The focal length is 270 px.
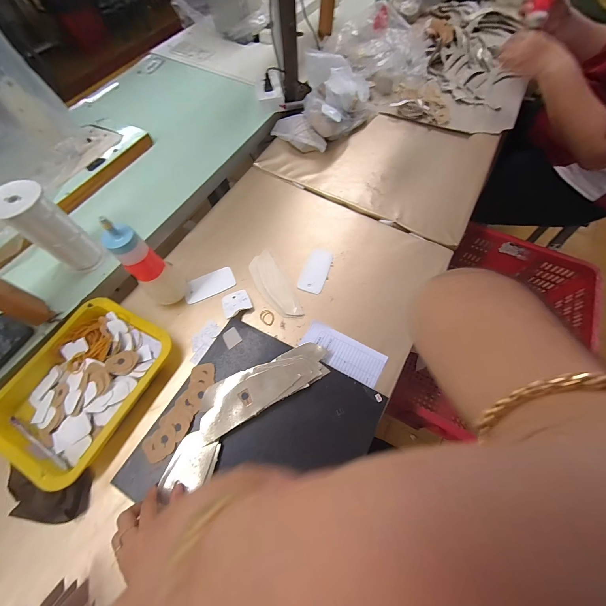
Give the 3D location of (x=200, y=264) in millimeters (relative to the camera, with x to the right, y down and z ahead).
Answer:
(-211, -80, 565)

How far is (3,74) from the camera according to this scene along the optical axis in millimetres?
523

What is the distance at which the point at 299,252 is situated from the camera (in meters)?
0.58

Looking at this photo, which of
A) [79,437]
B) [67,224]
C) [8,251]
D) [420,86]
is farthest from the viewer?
[420,86]

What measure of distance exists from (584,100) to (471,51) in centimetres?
44.4

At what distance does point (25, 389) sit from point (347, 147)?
0.84 m

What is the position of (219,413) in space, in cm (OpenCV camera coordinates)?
(-12.7, 16.7, 41.5)

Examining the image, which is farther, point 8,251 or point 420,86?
point 420,86

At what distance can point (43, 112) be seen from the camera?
0.59 meters

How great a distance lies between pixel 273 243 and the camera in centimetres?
58.9

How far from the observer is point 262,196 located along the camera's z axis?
2.127 feet

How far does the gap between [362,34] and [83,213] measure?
93.4 centimetres

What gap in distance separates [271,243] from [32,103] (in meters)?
0.57

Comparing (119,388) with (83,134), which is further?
(83,134)

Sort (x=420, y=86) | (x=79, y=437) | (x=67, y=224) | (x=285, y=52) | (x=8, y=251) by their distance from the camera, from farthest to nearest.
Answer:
1. (x=420, y=86)
2. (x=285, y=52)
3. (x=8, y=251)
4. (x=67, y=224)
5. (x=79, y=437)

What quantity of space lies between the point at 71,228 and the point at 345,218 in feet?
1.75

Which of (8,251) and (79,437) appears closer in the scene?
(79,437)

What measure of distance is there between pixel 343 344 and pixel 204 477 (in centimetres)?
29.5

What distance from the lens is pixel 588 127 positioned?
615 mm

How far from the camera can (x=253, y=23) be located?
34.01 inches

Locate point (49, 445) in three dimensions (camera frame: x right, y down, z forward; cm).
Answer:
(-38.9, 21.9, 42.1)

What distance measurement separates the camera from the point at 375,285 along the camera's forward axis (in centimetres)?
54.8

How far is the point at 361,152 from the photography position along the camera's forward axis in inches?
28.08
